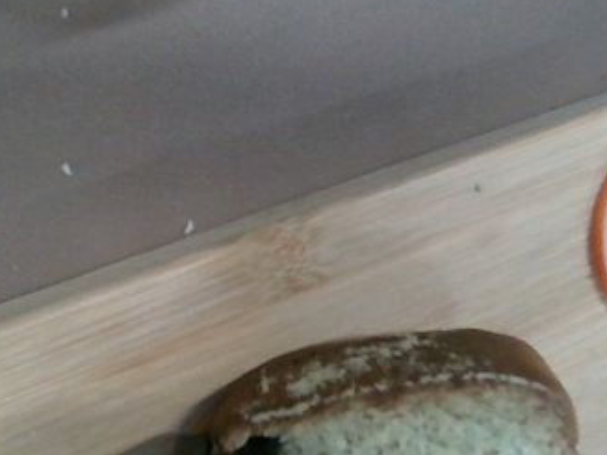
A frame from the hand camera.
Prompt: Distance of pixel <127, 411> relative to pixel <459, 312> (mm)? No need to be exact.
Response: 87

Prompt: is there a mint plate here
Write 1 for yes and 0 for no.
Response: 0

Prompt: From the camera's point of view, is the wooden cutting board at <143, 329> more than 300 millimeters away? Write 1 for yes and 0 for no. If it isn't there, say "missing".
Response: 0

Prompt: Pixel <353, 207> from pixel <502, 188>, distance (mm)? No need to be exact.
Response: 43

